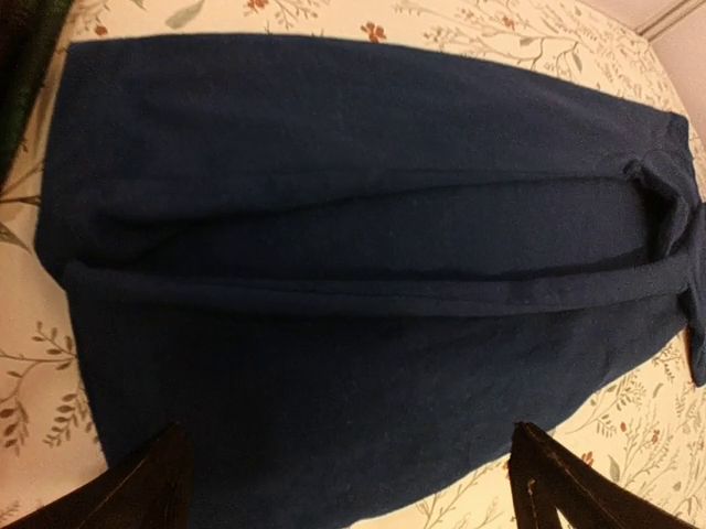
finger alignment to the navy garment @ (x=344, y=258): Left by 0.1 in, up by 0.9 in
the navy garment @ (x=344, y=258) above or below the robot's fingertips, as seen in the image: Above
